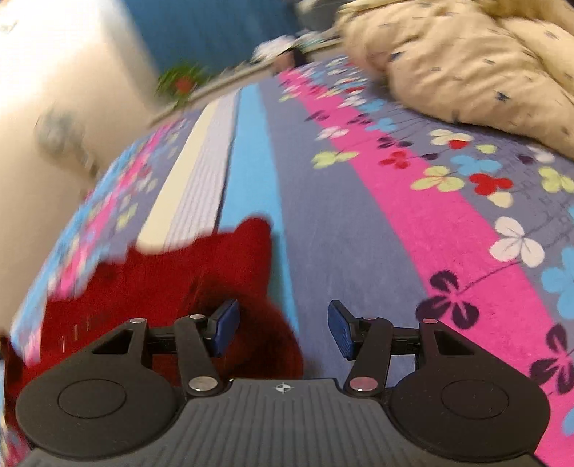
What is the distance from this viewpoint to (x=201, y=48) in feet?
6.541

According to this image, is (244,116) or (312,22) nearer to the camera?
(244,116)

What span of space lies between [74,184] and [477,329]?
2.500m

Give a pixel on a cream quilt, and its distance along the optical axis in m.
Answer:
(468, 69), 0.322 m

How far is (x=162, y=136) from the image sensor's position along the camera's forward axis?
1.180 m

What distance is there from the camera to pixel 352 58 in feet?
1.874

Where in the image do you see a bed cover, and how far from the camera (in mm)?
(323,222), 340 mm

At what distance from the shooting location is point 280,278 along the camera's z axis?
0.294 meters

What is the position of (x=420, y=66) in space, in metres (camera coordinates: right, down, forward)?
(0.252, -0.315, 0.398)

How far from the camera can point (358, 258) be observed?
0.918 ft

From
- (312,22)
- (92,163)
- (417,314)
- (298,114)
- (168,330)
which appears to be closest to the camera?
(168,330)

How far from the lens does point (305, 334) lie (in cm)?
23.5

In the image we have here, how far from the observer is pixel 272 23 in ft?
6.226

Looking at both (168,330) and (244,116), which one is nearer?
(168,330)

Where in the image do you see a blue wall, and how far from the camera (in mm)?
[213,29], 1883 mm

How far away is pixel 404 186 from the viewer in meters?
0.341

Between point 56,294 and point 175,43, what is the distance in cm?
242.1

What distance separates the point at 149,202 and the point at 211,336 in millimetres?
623

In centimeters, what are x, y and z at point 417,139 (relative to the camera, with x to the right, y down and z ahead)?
(23.0, -16.7, 42.5)

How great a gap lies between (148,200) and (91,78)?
1.801 meters
